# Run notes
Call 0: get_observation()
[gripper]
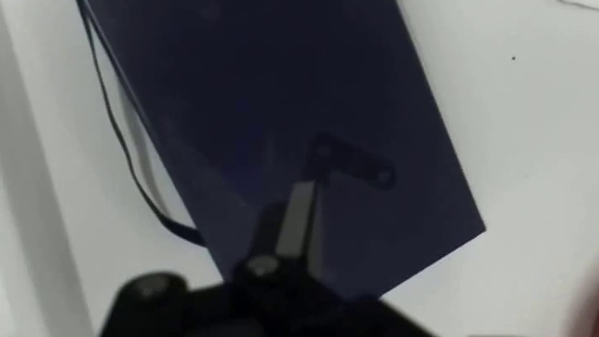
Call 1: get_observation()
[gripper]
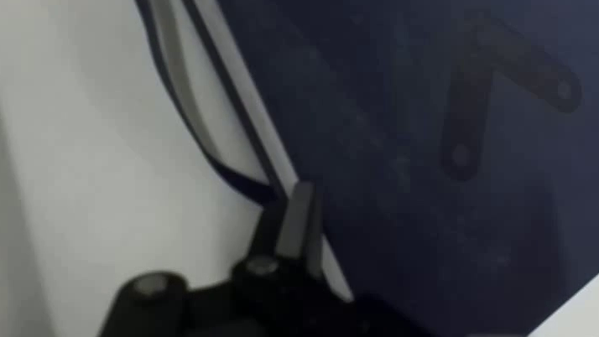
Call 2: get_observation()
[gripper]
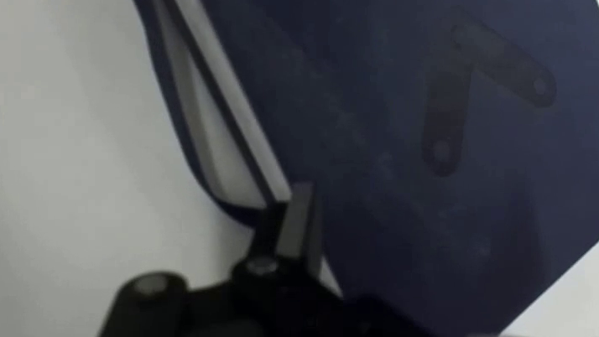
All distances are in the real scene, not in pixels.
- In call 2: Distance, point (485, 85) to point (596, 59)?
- 0.052 meters
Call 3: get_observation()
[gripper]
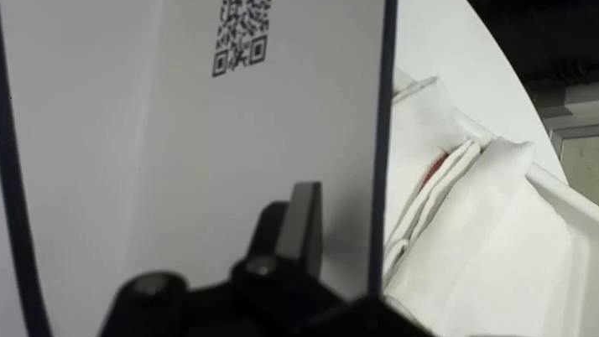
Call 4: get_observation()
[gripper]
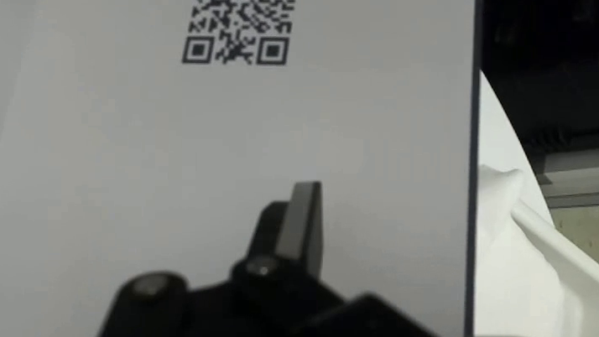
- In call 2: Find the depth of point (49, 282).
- 0.162 meters
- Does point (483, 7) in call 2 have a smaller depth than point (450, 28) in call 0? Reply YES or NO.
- YES
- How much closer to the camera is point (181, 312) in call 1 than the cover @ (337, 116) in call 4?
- 0.080 meters
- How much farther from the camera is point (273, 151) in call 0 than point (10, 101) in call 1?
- 0.149 meters
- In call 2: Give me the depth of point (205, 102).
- 0.179 meters
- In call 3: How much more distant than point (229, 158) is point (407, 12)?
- 0.167 meters
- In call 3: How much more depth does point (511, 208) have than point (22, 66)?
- 0.136 meters
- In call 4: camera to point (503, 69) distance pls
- 1.459 meters
